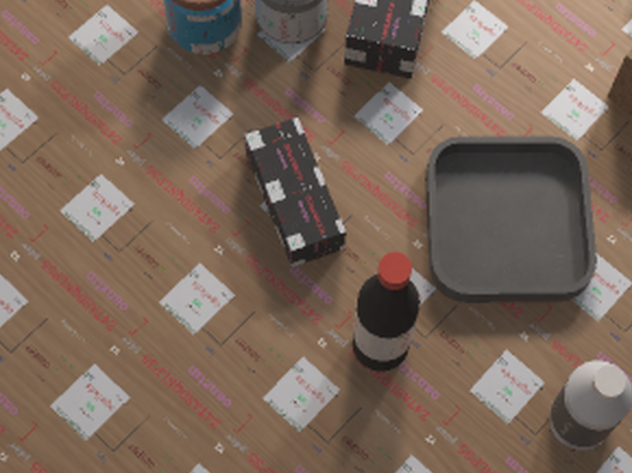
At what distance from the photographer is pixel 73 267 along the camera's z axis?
1.435 metres

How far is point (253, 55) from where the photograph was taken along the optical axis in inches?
60.30

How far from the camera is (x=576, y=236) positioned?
1.450 meters

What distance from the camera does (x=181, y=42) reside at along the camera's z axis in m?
1.514

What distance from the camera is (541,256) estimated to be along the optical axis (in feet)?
4.729
